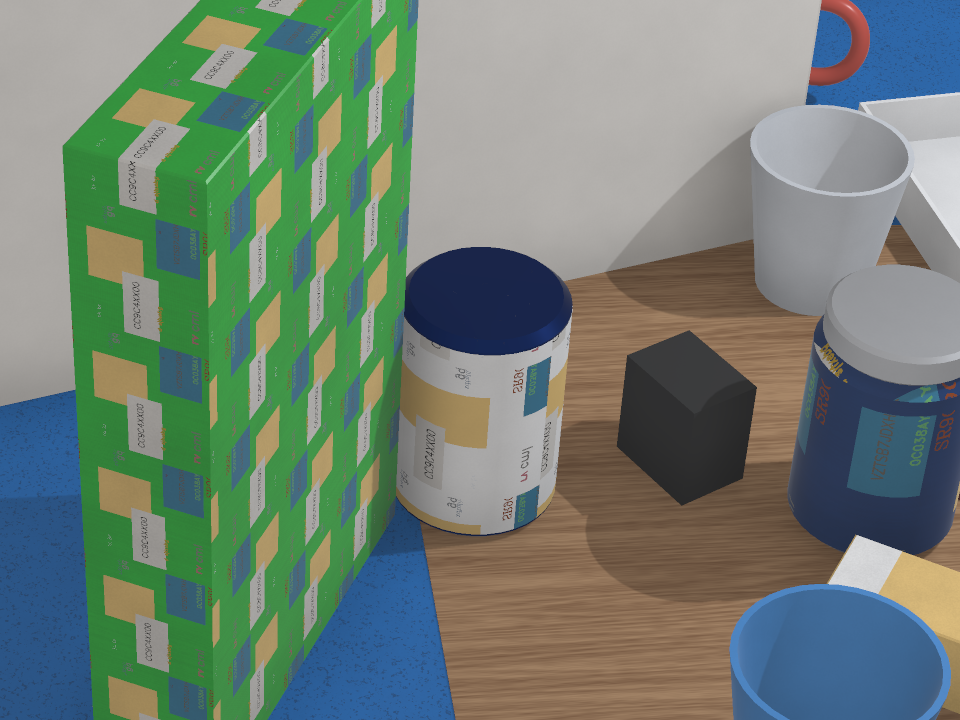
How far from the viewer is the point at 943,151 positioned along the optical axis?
139.8 centimetres

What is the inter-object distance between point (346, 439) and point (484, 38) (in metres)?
0.230

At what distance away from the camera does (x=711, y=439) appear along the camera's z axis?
3.767 feet

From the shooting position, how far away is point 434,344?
3.531ft

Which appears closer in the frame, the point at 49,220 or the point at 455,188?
the point at 49,220

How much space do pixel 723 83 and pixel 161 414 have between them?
45.4 centimetres

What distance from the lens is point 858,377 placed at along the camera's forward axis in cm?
108.5

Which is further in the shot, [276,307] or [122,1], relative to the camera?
[122,1]

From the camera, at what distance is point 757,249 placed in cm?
127.9

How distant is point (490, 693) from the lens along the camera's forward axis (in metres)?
1.065

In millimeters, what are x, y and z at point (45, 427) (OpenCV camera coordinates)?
(-199, 31, 1183)

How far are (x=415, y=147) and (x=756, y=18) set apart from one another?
18.0 cm

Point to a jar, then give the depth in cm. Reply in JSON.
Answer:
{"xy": [881, 412], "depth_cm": 108.5}

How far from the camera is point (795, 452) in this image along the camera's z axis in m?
1.145

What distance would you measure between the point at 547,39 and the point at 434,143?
0.234 feet

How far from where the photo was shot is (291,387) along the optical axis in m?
0.963

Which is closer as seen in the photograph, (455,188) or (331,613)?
(331,613)

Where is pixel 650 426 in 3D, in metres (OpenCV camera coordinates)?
(0.077, 0.030, 1.163)

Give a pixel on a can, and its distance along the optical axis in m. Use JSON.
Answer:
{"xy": [481, 390], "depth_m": 1.083}
